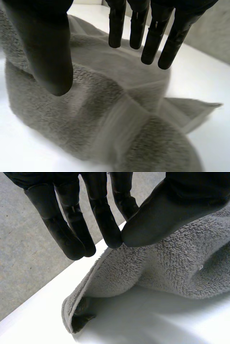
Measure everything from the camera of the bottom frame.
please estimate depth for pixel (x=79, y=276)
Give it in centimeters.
50.9 cm
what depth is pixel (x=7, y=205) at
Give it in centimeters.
55.5 cm
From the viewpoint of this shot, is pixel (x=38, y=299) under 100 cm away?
Yes
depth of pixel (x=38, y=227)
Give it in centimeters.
61.8 cm
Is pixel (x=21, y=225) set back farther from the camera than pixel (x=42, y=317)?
Yes
